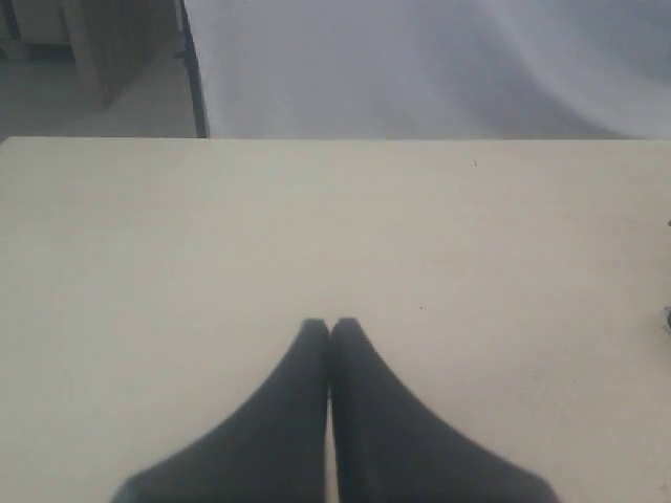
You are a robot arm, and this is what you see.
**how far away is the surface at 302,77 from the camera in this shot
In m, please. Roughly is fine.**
The camera is 0.88 m from the surface at 302,77.

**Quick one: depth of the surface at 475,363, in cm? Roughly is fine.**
36 cm from the camera.

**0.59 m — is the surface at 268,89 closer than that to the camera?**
nope

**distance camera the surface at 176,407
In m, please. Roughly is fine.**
I'd estimate 0.32 m.

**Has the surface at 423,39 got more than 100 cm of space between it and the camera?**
nope

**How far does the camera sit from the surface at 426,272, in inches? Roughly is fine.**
Its depth is about 17 in.

